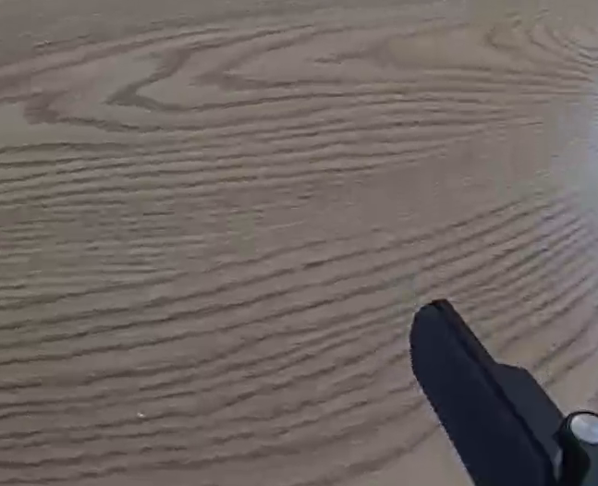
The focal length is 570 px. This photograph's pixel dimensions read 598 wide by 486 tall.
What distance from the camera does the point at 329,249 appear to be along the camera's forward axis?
189 millimetres

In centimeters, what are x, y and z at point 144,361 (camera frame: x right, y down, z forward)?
(-4.4, 3.6, 16.0)

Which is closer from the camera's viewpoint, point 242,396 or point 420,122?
point 242,396

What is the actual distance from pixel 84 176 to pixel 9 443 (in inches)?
3.84

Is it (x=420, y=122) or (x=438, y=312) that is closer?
(x=438, y=312)

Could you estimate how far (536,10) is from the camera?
29.4cm

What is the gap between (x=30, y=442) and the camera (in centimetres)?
14.0

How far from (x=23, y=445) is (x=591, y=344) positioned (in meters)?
0.185

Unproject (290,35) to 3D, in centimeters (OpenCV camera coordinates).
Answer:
(-0.2, -9.4, 24.8)

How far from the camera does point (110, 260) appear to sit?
17.5 cm

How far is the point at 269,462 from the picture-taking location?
149 millimetres

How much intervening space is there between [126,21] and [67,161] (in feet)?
0.288

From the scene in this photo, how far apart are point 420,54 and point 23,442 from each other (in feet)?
0.743

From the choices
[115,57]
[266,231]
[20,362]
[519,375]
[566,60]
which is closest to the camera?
[519,375]

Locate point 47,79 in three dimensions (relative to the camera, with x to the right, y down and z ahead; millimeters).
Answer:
(-105, -67, 214)

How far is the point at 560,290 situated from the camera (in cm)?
19.2

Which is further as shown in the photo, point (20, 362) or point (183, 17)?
point (183, 17)

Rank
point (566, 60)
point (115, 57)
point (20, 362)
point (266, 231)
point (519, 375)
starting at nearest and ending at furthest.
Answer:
point (519, 375), point (20, 362), point (266, 231), point (115, 57), point (566, 60)

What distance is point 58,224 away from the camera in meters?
0.179

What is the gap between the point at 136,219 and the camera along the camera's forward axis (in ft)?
0.607

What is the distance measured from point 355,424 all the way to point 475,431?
0.234 feet

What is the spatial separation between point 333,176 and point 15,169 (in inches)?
4.61

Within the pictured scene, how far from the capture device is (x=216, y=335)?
167 mm
